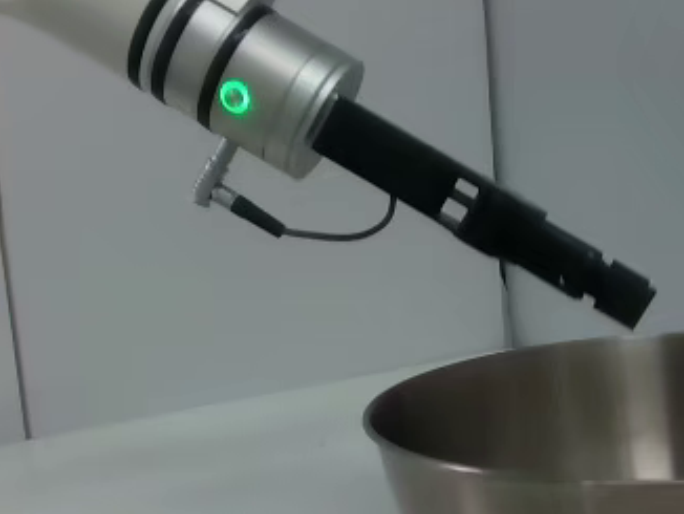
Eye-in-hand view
1. Answer this for the image: the spot at (x=97, y=34) closer to the camera than the spot at (x=28, y=160)? Write 1 for yes and 0 for no.
1
2. Distance from the spot at (x=657, y=126) to the spot at (x=28, y=160)?
17.2 inches
3. What distance separates the spot at (x=101, y=84) from the camera?
36.2 inches
4. I'm wondering how far the spot at (x=122, y=460) is from the spot at (x=489, y=34).
18.9 inches
5. How far from the spot at (x=559, y=219) is the spot at (x=97, y=34)?
20.7 inches
6. How far is the spot at (x=122, y=460) from me, looking through this camera?
31.8 inches
